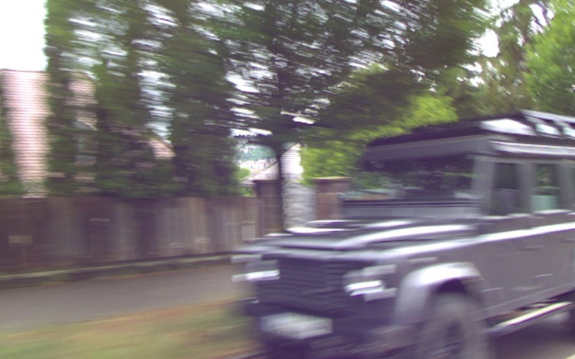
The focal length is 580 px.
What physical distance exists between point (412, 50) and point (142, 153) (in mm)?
5394

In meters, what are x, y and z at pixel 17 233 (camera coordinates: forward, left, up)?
(8.11, 3.88, -0.74)

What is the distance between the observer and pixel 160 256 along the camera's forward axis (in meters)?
9.67

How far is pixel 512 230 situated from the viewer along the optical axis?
4.84 metres

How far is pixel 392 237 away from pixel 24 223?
6.04 m

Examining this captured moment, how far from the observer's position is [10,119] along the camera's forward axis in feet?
27.9

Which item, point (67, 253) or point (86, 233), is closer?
point (67, 253)

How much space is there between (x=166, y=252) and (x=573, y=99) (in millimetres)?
14825

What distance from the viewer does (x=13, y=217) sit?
318 inches

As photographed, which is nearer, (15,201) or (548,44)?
(15,201)

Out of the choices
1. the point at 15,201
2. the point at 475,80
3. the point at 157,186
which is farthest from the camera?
the point at 475,80

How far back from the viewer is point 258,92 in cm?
635

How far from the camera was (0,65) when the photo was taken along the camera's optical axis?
8.52 m

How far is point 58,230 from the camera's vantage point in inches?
337

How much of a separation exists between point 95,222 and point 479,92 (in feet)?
40.8

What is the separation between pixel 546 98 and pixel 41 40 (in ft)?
45.9

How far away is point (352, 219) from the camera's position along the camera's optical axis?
5596mm

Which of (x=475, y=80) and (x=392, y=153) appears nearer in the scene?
(x=392, y=153)

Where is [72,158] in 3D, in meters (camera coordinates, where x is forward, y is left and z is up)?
(8.90, 3.37, 0.32)

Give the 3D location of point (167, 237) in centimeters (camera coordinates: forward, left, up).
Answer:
(1030, 218, -101)

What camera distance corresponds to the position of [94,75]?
7.34 metres

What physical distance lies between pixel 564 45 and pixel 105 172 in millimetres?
13539

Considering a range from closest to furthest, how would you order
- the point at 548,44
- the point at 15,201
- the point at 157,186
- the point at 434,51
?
the point at 434,51, the point at 15,201, the point at 157,186, the point at 548,44
